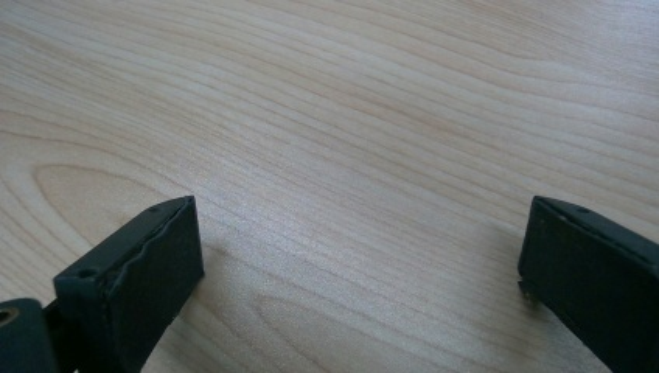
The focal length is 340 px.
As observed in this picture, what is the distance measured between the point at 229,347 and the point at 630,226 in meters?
0.121

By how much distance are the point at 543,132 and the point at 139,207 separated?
0.138m

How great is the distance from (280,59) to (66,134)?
0.082 metres

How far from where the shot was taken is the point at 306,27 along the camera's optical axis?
0.470 feet

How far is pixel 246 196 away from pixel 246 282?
0.027 metres

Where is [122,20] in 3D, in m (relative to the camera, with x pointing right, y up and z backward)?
(-0.091, 0.072, -0.147)

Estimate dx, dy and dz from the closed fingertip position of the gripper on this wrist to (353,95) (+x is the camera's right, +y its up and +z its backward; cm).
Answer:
(0.0, 4.0, -1.3)

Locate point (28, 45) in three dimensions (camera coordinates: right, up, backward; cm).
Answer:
(-12.5, 5.9, -14.0)

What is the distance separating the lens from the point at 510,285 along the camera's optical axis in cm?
9.4

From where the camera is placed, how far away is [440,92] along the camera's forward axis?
12.6cm

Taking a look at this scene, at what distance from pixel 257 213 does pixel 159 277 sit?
0.041m

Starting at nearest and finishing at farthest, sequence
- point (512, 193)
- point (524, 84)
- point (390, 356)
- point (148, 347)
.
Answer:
point (148, 347) → point (390, 356) → point (512, 193) → point (524, 84)

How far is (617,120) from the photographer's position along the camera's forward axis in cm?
11.9

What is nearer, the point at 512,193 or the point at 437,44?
the point at 512,193

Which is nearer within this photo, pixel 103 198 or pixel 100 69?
pixel 103 198

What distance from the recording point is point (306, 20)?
14.5 cm

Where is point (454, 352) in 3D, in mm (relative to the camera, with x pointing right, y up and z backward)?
(32, -43, -87)

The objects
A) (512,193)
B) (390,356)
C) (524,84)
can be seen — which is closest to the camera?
(390,356)

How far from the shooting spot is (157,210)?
7.4 cm

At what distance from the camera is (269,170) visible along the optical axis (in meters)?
0.112

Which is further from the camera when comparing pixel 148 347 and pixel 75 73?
pixel 75 73

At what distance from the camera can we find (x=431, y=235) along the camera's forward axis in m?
0.101

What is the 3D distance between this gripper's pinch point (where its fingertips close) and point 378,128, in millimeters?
29

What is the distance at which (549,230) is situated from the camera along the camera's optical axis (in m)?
0.074

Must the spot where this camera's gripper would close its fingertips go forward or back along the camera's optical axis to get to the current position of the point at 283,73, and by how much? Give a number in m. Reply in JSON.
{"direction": "forward", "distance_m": 0.019}

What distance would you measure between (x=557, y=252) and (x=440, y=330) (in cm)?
3.5

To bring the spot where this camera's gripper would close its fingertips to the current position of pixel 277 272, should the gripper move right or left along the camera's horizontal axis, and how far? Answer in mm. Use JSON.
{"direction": "left", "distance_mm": 24}
